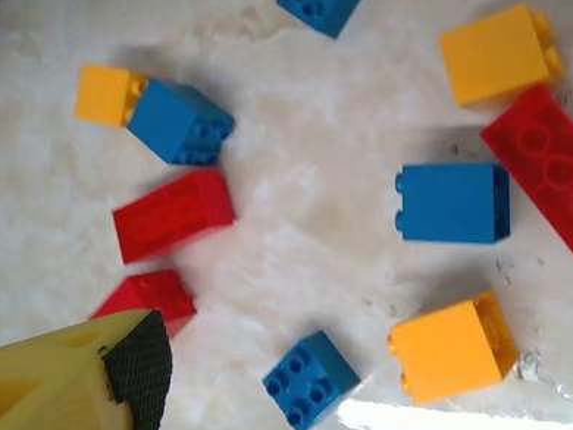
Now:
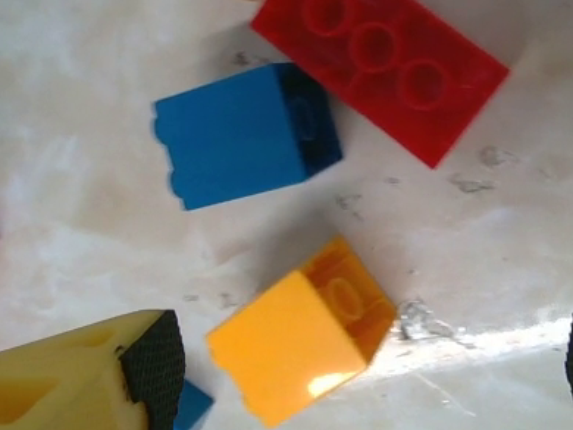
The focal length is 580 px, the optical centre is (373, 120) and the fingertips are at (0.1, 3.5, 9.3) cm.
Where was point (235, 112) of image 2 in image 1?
[458, 186]
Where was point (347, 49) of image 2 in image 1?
[541, 167]
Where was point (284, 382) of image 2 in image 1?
[438, 375]
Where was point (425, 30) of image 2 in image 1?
out of view
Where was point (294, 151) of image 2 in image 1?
[492, 223]
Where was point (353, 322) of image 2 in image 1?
[495, 350]
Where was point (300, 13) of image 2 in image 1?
[515, 136]
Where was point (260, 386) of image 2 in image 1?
[420, 373]
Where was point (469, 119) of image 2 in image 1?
out of view
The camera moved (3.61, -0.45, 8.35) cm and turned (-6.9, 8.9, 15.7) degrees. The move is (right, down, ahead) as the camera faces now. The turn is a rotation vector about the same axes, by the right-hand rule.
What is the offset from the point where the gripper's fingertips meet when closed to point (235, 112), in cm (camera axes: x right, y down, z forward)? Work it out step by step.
Match in image 1: (458, 186)
Lens distortion: small
With the camera's turn undone = (458, 186) rotated by (6.9, -8.9, -15.7) degrees = (373, 103)
Disparity in x = 373 − 235 = 138 px
Pixels from centre = 373 − 373 = 0 px
Depth = (focal length × move right − pixels from centre × move ahead) / disparity = (580 × 3.61 − 0 × 8.35) / 138 = (2093.8 − 0) / 138 = 2093.8 / 138 = 15.2 cm
Right of the camera = (x − centre x) × depth / focal length = (235 − 373) × 15.2 / 580 = -3.6 cm
Down from the camera = (y − centre y) × depth / focal length = (112 − 120) × 15.2 / 580 = -0.2 cm
Offset = (right, down, depth) − fingertips = (-3.6, -0.2, 15.2) − (0.1, 3.5, 9.3) = (-3.7, -3.7, 5.9) cm
Between the fingers? no
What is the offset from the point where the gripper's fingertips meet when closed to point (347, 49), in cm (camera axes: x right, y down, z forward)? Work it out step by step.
Match in image 1: (541, 167)
Lens distortion: small
With the camera's turn undone = (541, 167) rotated by (6.9, -8.9, -15.7) degrees = (445, 64)
Disparity in x = 445 − 347 = 98 px
Pixels from centre = 445 − 373 = 72 px
Depth = (focal length × move right − pixels from centre × move ahead) / disparity = (580 × 3.61 − 72 × 8.35) / 98 = (2093.8 − 601.2) / 98 = 1492.6 / 98 = 15.2 cm
Right of the camera = (x − centre x) × depth / focal length = (347 − 373) × 15.2 / 580 = -0.7 cm
Down from the camera = (y − centre y) × depth / focal length = (49 − 120) × 15.2 / 580 = -1.9 cm
Offset = (right, down, depth) − fingertips = (-0.7, -1.9, 15.2) − (0.1, 3.5, 9.3) = (-0.8, -5.4, 5.9) cm
Between the fingers? no
